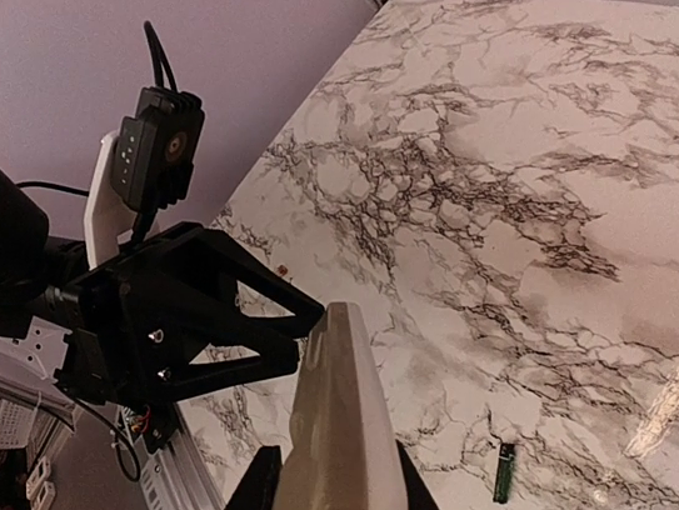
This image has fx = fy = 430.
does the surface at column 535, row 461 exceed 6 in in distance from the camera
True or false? true
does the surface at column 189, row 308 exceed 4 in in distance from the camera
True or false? true
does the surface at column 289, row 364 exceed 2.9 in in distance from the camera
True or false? true
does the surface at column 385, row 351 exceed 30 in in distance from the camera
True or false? false
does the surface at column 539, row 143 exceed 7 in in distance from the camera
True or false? true
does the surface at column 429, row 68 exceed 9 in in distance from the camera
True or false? true
